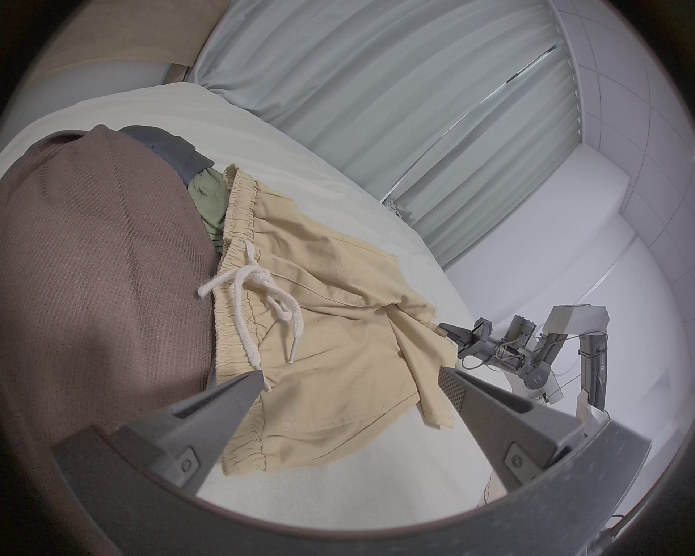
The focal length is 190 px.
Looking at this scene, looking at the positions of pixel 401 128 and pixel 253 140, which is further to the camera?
pixel 401 128

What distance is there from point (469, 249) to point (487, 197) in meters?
0.719

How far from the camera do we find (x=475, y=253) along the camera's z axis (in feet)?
6.362

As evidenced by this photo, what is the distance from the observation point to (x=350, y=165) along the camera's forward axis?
109.4 centimetres

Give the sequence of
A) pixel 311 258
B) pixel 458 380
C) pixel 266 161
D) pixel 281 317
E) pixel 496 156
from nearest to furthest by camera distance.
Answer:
pixel 458 380
pixel 281 317
pixel 311 258
pixel 266 161
pixel 496 156

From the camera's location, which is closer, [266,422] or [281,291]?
[266,422]

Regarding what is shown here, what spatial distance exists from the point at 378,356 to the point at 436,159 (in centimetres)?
142.5

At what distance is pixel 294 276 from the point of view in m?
0.182

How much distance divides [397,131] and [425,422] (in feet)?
4.415

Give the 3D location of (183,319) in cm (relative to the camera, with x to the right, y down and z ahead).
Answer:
(-11.0, 2.8, 9.9)

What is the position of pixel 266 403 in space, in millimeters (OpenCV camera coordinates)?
(-63, 97, 123)

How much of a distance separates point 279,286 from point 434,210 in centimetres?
170.8

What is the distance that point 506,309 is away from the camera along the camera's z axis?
1.749 m

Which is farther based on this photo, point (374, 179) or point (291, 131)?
point (374, 179)

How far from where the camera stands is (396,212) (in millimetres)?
1445

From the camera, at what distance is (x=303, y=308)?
0.193 meters

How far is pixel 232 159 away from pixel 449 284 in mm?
1234

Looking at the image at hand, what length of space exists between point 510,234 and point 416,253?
1.719 metres

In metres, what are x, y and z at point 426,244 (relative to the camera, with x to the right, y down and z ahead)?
(0.796, -0.347, 1.787)

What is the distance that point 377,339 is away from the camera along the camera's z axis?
0.886ft

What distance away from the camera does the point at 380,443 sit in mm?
164

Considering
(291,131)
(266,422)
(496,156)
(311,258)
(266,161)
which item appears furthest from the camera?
(496,156)

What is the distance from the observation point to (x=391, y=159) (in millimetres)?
1099
